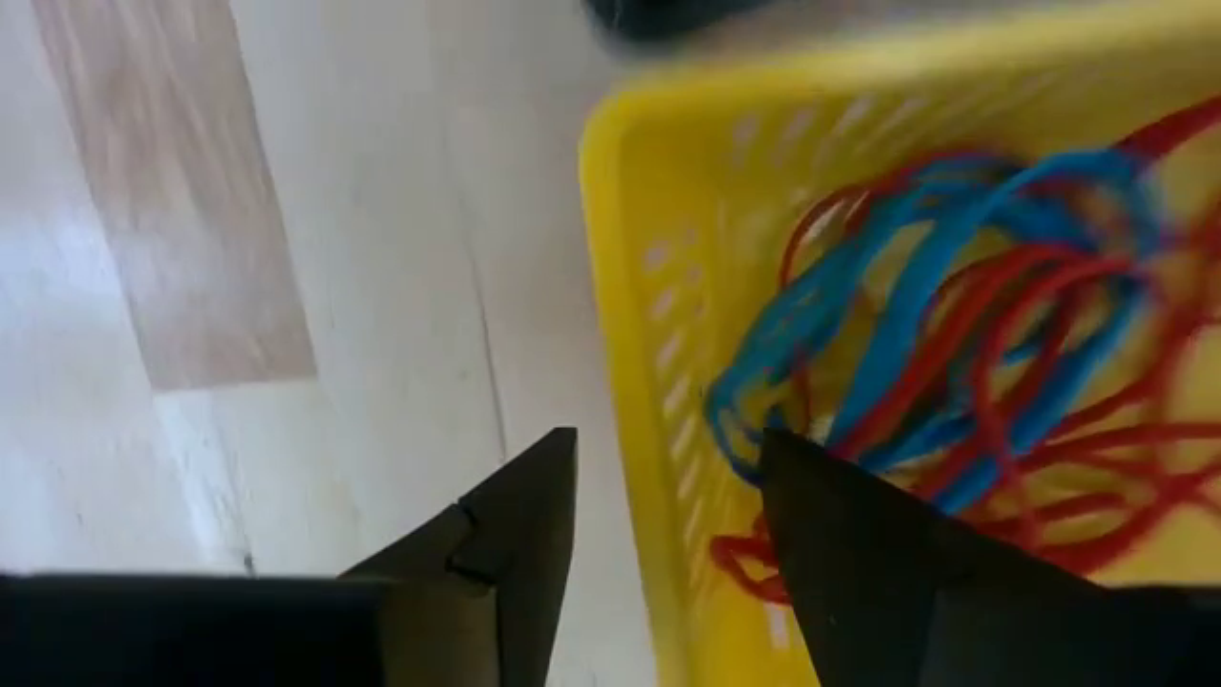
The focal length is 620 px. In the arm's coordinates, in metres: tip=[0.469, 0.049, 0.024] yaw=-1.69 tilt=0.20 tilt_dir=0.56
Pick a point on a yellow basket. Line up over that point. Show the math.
Yellow basket: pixel (649, 382)
Where the gripper would land: (674, 452)
Offset right in the picture ≈ -0.003 m
Offset up in the picture ≈ 0.019 m
Picture right, in the arm's axes = (cos(yaw), sin(yaw)) = (cos(-1.69), sin(-1.69)) = (-0.119, -0.993)
Picture up, in the arm's axes = (-sin(yaw), cos(yaw)) = (0.993, -0.119)
Move = offset right * picture right + offset up * picture up = -0.003 * (-0.119, -0.993) + 0.019 * (0.993, -0.119) = (0.019, 0.001) m
Goal = tip + move = (0.469, 0.049) + (0.019, 0.001) = (0.488, 0.050) m
Distance to move = sqrt(0.019^2 + 0.001^2) = 0.019 m
Lined up to begin with (within 0.02 m)? 0.019 < 0.02, so yes
